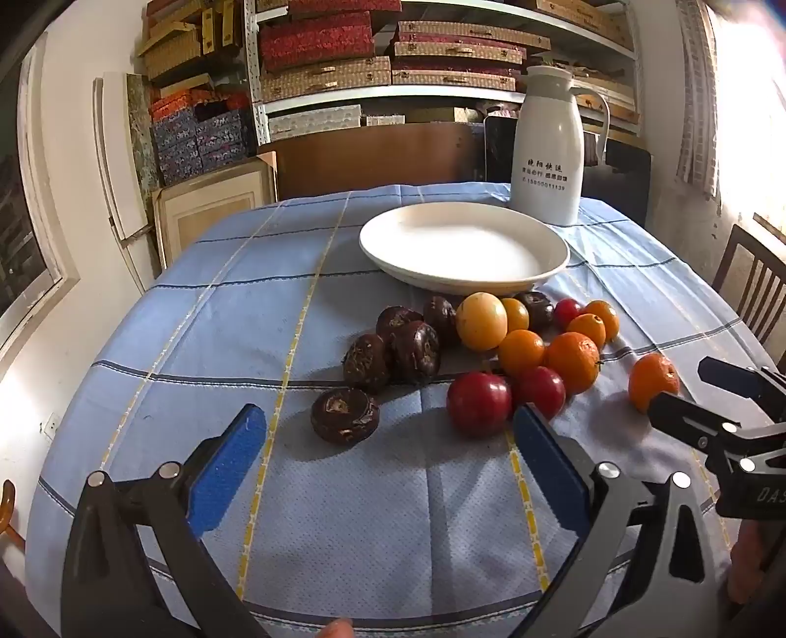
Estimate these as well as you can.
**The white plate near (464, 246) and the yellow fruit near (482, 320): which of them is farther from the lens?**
white plate

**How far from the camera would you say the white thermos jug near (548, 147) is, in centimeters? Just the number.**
39.1

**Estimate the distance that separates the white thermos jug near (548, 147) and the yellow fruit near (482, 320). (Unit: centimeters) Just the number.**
39.9

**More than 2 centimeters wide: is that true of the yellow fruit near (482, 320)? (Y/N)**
Y

